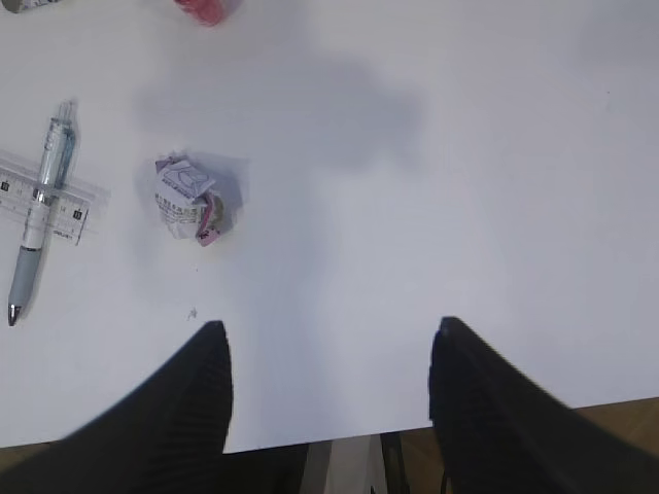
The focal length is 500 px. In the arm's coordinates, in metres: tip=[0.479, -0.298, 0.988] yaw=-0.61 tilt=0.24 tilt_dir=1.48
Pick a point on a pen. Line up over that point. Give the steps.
Pen: at (60, 139)
Going straight down, the gripper lands at: (359, 201)
Error right in the picture ~ -0.186 m
Error up in the picture ~ 0.036 m
Picture right, in the arm's axes = (cos(yaw), sin(yaw)) = (cos(-0.61), sin(-0.61)) = (0.820, -0.573)
Picture up, in the arm's axes = (-sin(yaw), cos(yaw)) = (0.573, 0.820)
Move = error right * picture right + error up * picture up = -0.186 * (0.820, -0.573) + 0.036 * (0.573, 0.820) = (-0.132, 0.136) m
New position = tip + move = (0.479, -0.298) + (-0.132, 0.136) = (0.347, -0.162) m
Distance to move = sqrt((-0.132)**2 + 0.136**2) = 0.190 m
Lined up already (within 0.02 m)? 0.190 >= 0.02, so no
